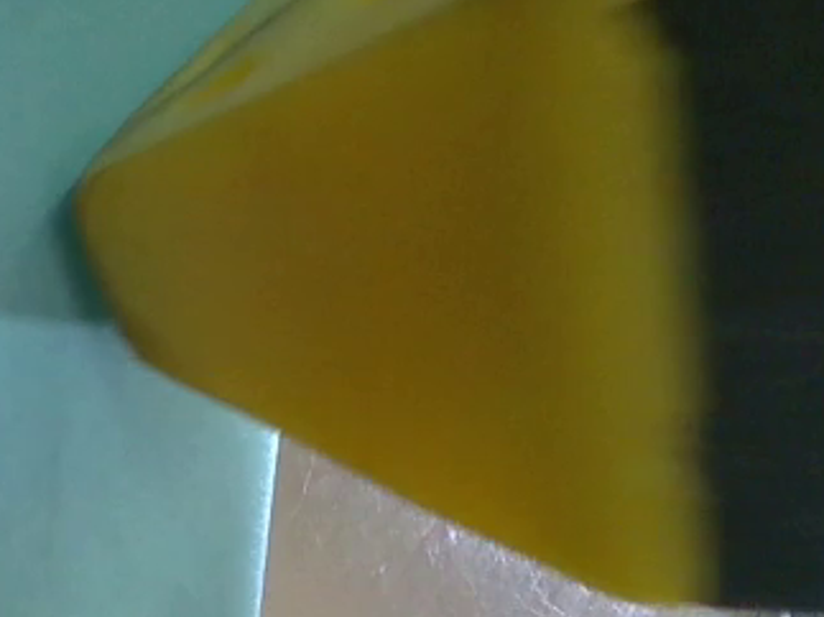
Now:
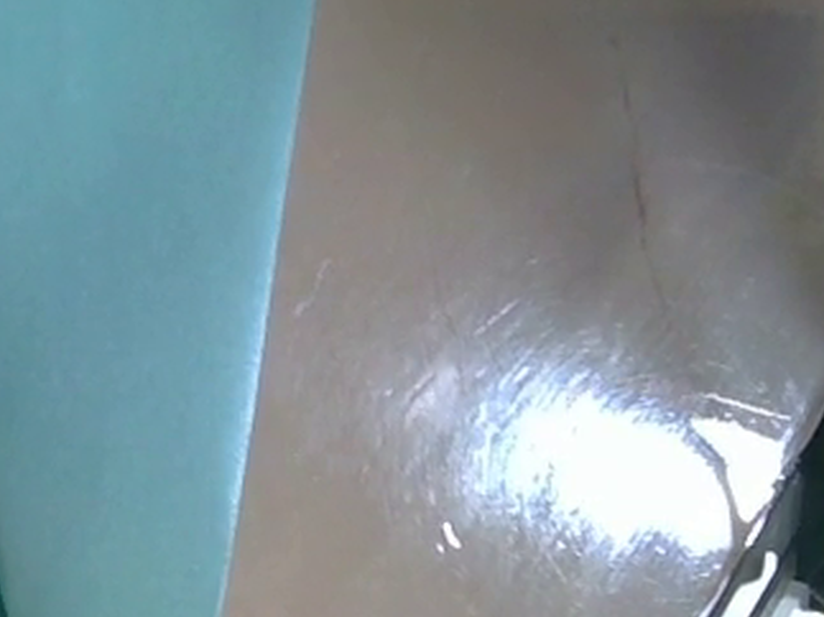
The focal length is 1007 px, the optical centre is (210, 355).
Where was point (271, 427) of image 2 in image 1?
out of view
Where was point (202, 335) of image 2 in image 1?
[207, 565]
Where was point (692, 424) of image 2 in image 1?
hidden
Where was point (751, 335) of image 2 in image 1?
hidden
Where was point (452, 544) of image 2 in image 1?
out of view
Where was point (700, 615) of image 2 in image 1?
out of view
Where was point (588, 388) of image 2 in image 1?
hidden
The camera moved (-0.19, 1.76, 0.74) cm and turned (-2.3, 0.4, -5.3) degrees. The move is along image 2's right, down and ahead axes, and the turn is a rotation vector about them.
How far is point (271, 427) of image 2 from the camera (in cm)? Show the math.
In image 1: out of view, so can't triangulate
Depth ≈ 9.8 cm
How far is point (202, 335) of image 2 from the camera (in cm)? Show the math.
In image 1: (207, 565)
Lens distortion: small
With the camera's turn undone = (207, 565) rotated by (2.3, -0.4, 5.3) degrees = (183, 522)
Parallax in y = 522 - 335 = 187 px
Pixels from centre = 522 - 355 = 167 px
Depth = (focal length * move down - pixels from centre * move ahead) / parallax = (1007 * 1.76 - 167 * 0.74) / 187 = (1772.32 - 123.58) / 187 = 1648.74 / 187 = 8.8 cm
